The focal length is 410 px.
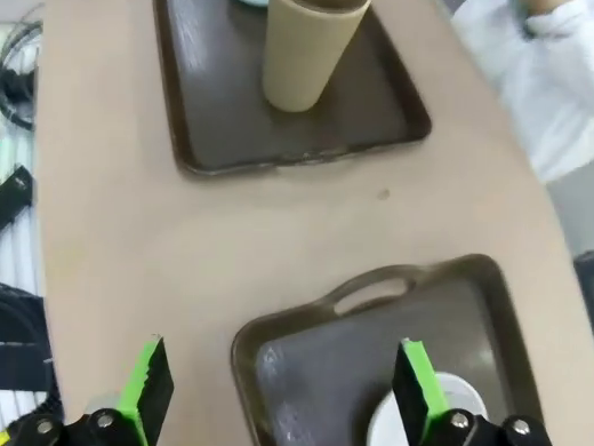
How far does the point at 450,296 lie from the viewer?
0.40m

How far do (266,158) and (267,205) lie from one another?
4.9 centimetres

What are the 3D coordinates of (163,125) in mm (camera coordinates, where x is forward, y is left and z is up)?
(413, 140, 104)

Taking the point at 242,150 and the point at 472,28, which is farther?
the point at 472,28

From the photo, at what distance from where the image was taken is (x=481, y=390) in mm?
371

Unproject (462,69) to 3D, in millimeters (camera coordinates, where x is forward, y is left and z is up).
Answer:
(527, -235, 217)

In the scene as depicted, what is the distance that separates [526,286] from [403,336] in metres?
0.17

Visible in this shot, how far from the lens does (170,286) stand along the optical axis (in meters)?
0.36

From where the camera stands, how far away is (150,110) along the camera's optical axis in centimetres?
41.7

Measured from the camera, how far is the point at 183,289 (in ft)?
1.18

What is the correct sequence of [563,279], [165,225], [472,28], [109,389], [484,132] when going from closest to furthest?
[109,389]
[165,225]
[563,279]
[484,132]
[472,28]

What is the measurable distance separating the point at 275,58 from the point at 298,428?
1.104 ft

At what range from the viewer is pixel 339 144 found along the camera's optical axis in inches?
17.13

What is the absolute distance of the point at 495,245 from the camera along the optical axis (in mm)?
435

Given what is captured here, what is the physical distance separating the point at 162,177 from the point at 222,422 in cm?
23.8

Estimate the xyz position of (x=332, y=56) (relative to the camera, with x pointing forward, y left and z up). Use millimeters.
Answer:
(359, -34, 152)

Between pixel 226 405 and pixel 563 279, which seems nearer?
pixel 226 405

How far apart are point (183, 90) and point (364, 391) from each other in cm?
35.8

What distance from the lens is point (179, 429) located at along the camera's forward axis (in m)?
0.32

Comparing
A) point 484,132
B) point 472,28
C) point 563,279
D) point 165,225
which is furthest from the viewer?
point 472,28

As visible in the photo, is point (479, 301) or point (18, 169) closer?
point (479, 301)

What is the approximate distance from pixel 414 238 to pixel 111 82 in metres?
0.38

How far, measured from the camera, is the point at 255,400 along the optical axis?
12.74 inches
